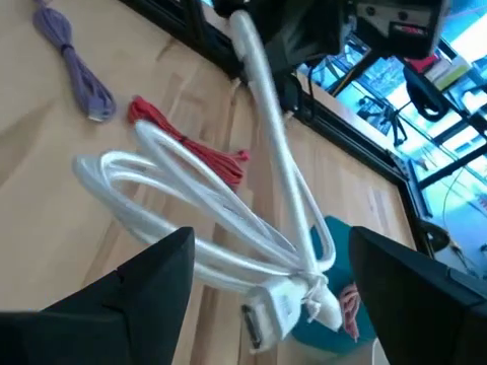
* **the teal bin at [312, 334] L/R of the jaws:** Right.
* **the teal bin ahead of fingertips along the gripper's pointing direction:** 5.6 in.
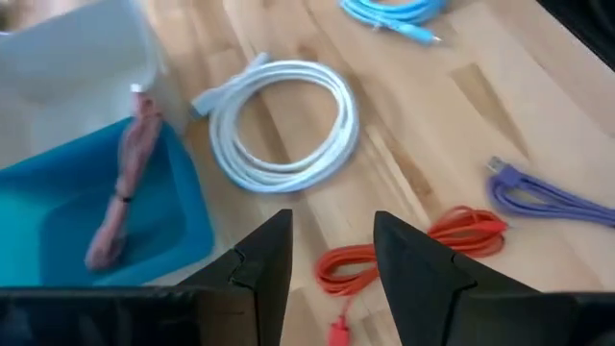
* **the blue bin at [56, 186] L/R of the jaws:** Left.
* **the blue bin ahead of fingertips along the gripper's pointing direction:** 6.8 in.
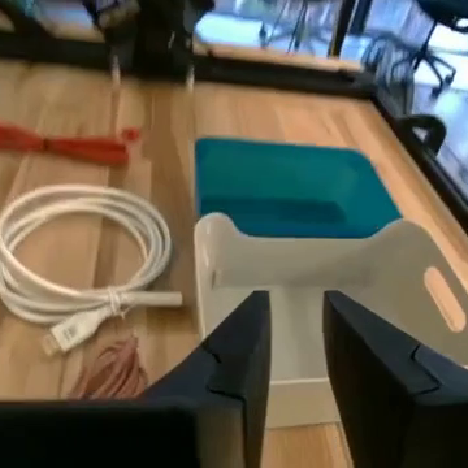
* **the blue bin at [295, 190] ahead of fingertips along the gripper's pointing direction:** 14.3 in.
